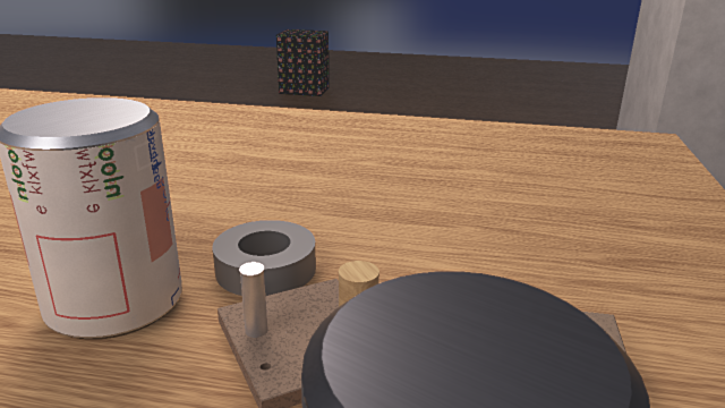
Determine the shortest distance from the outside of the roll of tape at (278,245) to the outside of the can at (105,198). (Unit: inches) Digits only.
0.8

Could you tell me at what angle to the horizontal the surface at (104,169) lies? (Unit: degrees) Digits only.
90

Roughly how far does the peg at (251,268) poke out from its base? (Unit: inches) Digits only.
1.4

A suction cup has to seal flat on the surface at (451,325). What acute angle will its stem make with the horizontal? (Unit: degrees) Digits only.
90

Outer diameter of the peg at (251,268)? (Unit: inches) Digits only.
0.4

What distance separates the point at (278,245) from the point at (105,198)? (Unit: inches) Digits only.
5.0

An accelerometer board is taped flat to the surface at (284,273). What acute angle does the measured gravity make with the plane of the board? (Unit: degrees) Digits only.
0

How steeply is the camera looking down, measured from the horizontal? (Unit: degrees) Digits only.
25

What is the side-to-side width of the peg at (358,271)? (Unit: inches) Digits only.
0.7

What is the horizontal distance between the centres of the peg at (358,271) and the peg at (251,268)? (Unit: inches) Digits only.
2.1

